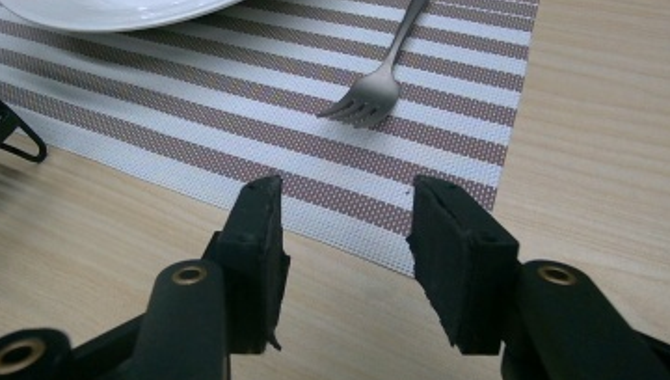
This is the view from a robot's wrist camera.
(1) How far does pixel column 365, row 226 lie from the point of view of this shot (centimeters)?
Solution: 16.3
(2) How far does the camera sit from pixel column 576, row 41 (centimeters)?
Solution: 21.2
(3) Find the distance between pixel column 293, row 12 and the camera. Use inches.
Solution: 9.3
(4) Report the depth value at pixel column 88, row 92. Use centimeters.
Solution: 21.1
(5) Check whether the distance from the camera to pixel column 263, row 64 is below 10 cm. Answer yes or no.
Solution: No.
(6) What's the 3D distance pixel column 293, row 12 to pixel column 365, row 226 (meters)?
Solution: 0.145
